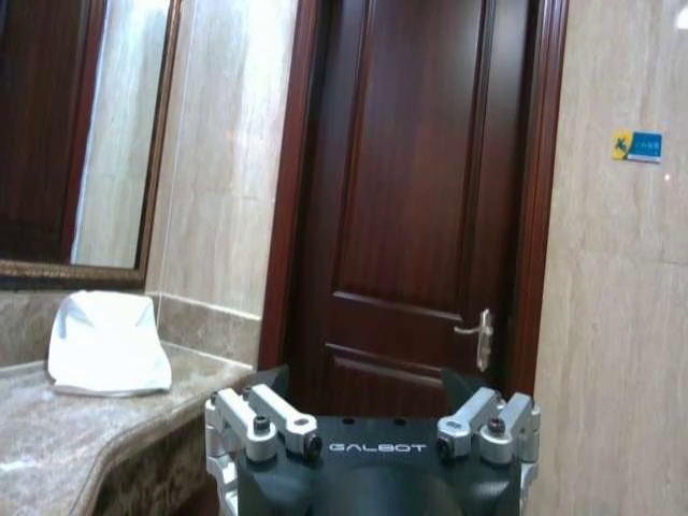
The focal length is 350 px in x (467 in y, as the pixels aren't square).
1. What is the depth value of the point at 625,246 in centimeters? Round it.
Around 94 centimetres
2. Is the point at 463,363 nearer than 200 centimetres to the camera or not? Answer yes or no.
Yes
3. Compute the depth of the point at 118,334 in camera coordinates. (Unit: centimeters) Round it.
Around 78 centimetres
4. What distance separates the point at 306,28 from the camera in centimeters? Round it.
Around 109 centimetres
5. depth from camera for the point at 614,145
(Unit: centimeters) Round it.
Around 96 centimetres
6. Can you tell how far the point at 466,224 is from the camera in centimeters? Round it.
Around 109 centimetres
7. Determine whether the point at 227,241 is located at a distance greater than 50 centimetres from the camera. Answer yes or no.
Yes
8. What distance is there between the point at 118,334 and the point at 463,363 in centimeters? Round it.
Around 91 centimetres
